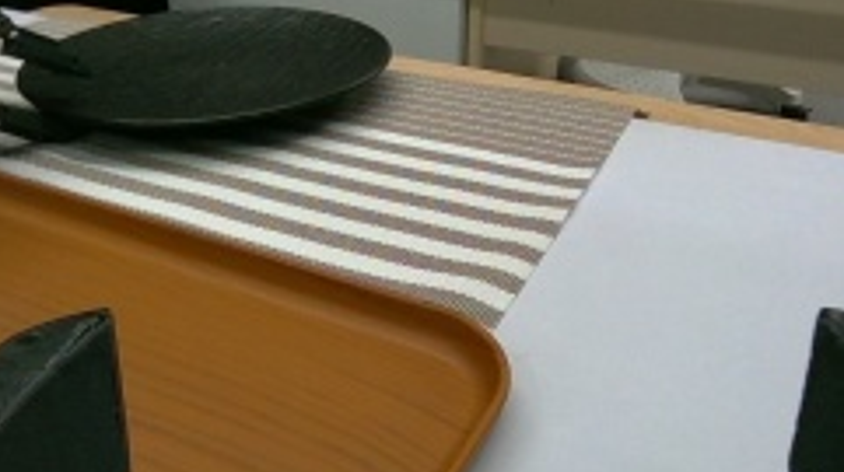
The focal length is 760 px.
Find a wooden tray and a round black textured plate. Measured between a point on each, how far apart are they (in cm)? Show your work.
Wooden tray: pixel (316, 389), depth ≈ 22.9 cm
Round black textured plate: pixel (215, 64), depth ≈ 46.3 cm
Difference in the image plane ≈ 18.8 cm
Depth difference = 46.3 - 22.9 = 23.4 cm
Total distance = √(difference in the image plane² + depth difference²) = √(18.8² + 23.4²) = 30.0 cm
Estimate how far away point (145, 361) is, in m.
0.240
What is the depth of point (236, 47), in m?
0.483
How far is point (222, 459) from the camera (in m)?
0.205
